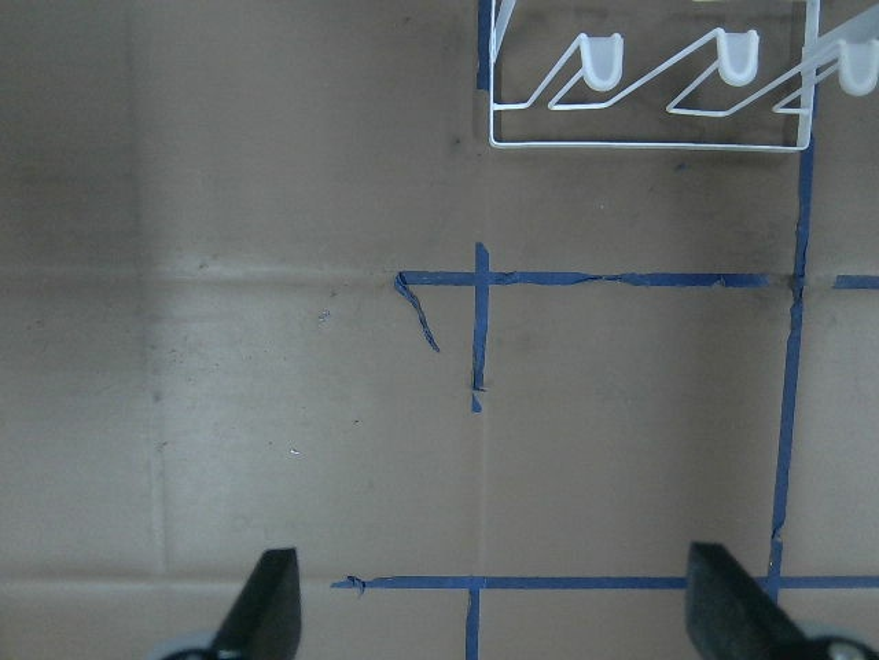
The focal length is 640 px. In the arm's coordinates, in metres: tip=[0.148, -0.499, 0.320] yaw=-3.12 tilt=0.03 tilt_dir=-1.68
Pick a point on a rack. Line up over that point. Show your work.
Rack: pixel (599, 55)
Spot straight below the gripper: (457, 381)
Error right in the picture ≈ 0.067 m
Error up in the picture ≈ 0.180 m
Picture right, in the arm's axes = (cos(yaw), sin(yaw)) = (cos(-3.12), sin(-3.12)) = (-1.000, -0.022)
Picture up, in the arm's axes = (-sin(yaw), cos(yaw)) = (0.022, -1.000)
Move = error right · picture right + error up · picture up = 0.067 · (-1.000, -0.022) + 0.180 · (0.022, -1.000) = (-0.063, -0.181) m
Target = tip + move = (0.148, -0.499) + (-0.063, -0.181) = (0.085, -0.680) m
Length of the move = √((-0.063)² + (-0.181)²) = 0.192 m
Lined up before moving (within 0.02 m)? 0.192 ≥ 0.02, so no
